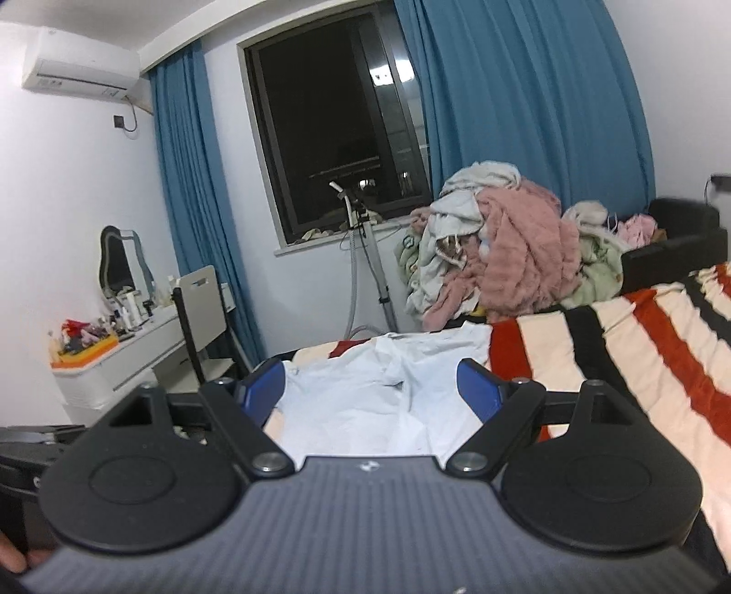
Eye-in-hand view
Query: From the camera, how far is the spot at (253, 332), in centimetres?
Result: I'd estimate 215.5 centimetres.
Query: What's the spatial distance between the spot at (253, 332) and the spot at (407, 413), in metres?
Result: That's roughly 1.785 metres.
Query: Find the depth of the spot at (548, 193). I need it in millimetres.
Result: Approximately 1558 millimetres.
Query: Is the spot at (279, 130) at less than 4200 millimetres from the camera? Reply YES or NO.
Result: YES
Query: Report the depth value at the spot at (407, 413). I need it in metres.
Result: Depth: 0.589 metres.
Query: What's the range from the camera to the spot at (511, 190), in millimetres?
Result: 1340 millimetres.
